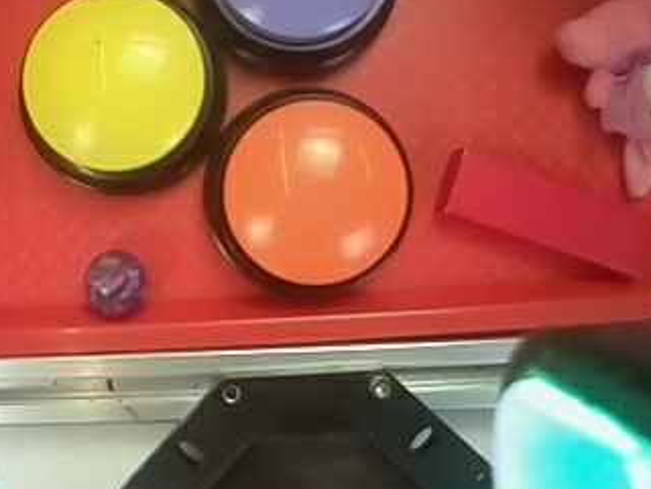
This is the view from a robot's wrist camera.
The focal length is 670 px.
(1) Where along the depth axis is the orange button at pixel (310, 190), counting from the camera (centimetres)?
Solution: 25.4 centimetres
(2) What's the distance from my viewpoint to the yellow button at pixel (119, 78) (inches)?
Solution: 9.6 inches
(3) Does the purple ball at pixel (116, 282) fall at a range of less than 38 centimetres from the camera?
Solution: yep
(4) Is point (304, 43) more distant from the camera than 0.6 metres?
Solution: nope
